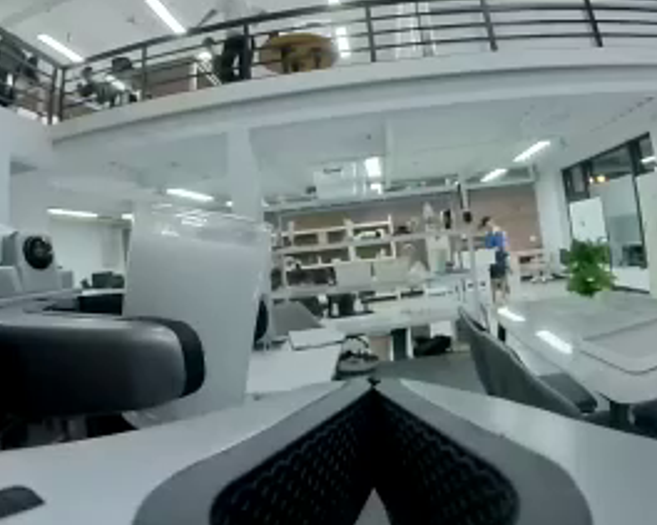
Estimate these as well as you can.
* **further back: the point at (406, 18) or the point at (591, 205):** The point at (591, 205).
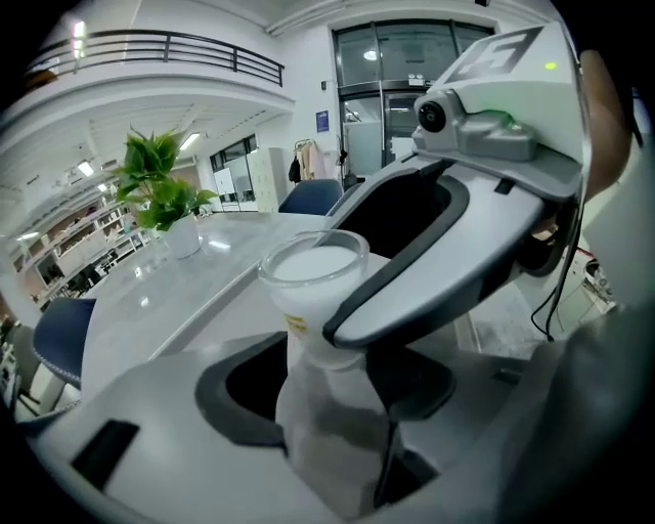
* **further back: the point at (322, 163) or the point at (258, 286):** The point at (322, 163).
